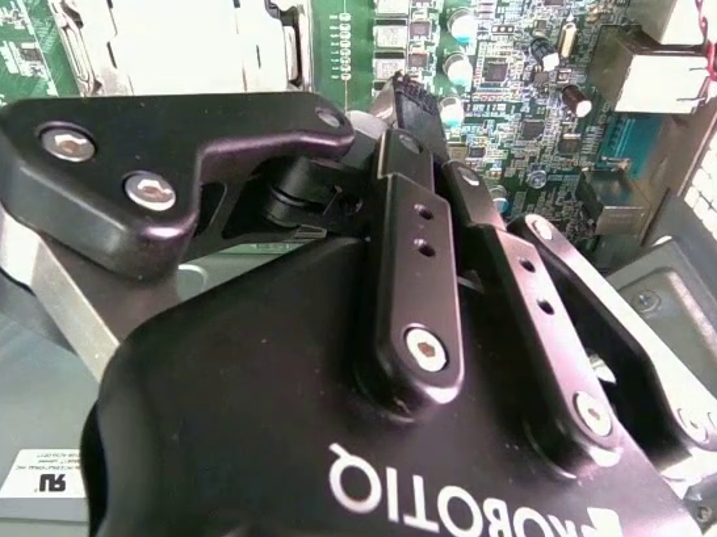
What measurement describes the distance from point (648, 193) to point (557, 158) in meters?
0.03

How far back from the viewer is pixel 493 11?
0.17m

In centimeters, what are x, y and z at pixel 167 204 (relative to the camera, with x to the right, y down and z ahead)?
(-2.6, -0.9, 7.0)

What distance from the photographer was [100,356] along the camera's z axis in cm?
6.7

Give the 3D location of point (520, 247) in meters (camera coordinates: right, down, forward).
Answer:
(0.030, -0.004, 0.099)

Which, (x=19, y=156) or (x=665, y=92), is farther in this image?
(x=665, y=92)

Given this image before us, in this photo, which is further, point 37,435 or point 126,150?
point 37,435

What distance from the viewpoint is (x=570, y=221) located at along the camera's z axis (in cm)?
22.1

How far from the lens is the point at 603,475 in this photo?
2.71 inches

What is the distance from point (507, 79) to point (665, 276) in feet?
0.27

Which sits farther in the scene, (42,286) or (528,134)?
(528,134)

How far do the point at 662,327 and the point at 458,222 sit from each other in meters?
0.09

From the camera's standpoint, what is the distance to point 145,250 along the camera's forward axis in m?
0.07

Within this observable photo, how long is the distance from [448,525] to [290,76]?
159 mm

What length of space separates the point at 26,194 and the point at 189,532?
0.05 meters

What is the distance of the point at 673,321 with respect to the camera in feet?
0.49

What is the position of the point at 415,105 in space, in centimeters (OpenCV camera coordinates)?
(1.5, -4.2, 13.7)

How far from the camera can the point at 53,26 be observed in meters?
0.17

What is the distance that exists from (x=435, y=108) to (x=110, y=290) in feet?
0.34

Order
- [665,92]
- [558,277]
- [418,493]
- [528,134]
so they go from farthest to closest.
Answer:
1. [528,134]
2. [665,92]
3. [558,277]
4. [418,493]

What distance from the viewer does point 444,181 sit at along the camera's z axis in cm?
11.7

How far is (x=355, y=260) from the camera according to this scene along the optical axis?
0.08 m

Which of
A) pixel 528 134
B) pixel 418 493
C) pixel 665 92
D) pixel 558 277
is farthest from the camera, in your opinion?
pixel 528 134
